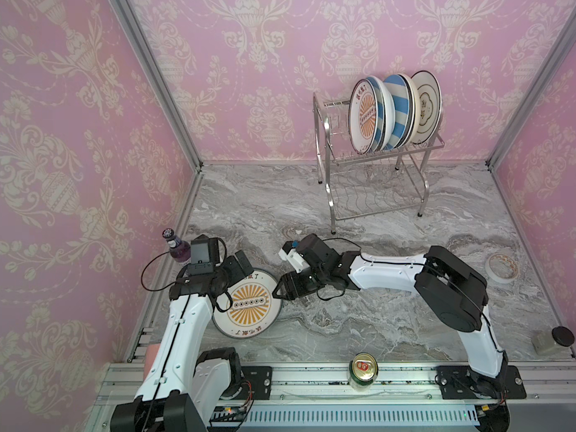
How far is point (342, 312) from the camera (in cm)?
86.9
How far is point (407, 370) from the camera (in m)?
0.786
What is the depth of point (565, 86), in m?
0.903
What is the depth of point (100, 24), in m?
0.758
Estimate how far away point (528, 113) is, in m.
1.048
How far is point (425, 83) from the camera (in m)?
0.854
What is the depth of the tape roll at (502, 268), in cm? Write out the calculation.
Edge pixels: (486, 268), (519, 268)
Actual span ~ 10.3 cm
Span in the image = 519 - 486 = 33 px
Focal length ~ 310 px
Distance from the camera = focal length * actual span / span in the image = 310 * 10.3 / 33 = 96.8 cm
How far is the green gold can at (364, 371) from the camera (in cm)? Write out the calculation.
Edge pixels: (348, 371), (379, 371)
Actual span ~ 6.7 cm
Span in the image = 379 - 348 = 31 px
Distance from the camera = focal length * actual span / span in the image = 310 * 6.7 / 31 = 67.0 cm
